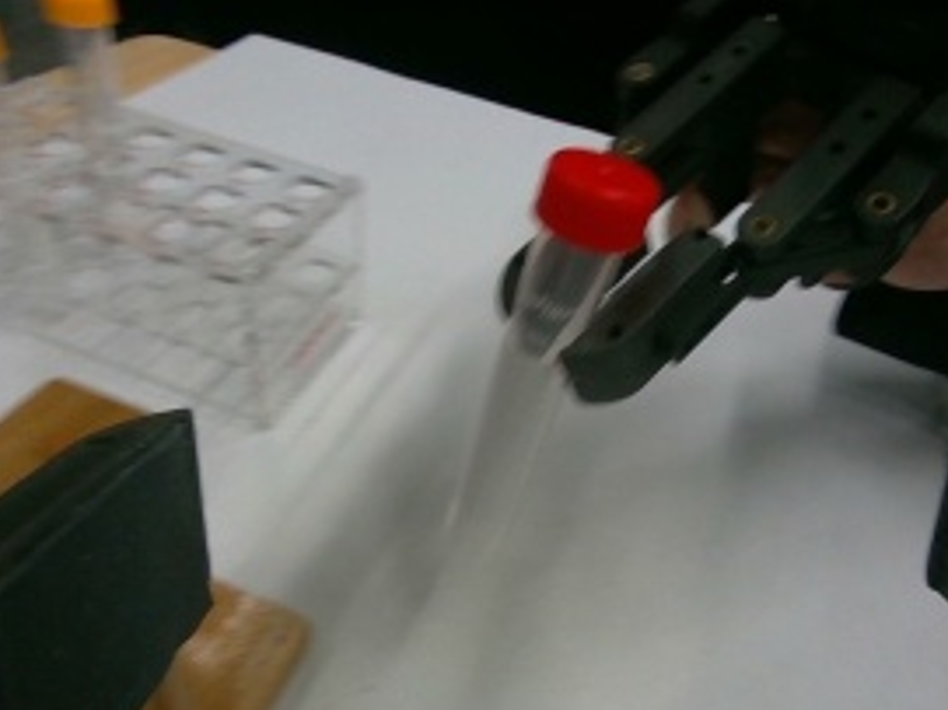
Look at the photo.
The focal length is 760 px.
**Question:** How wide should I open the fingers to get around the red cap? Tell me briefly.
**Answer:** Roughly 1.9 cm.

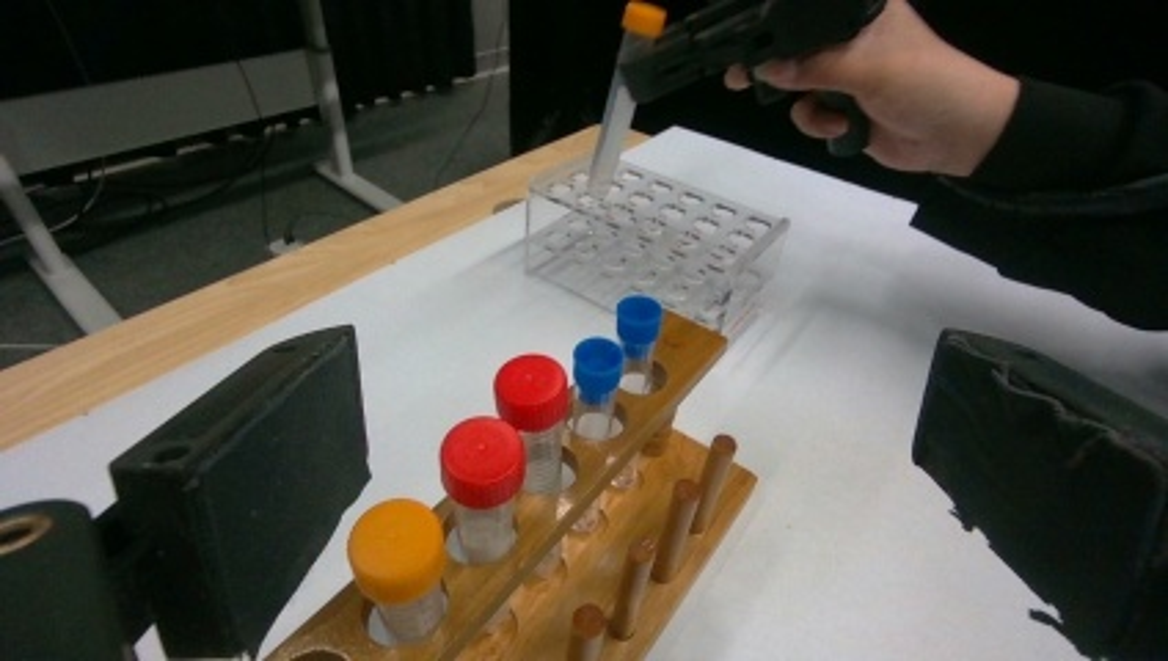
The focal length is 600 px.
**Question:** How wide should I open the fingers to get around the blue cap at (599, 356)? Tell me briefly.
**Answer:** Roughly 1.5 cm.

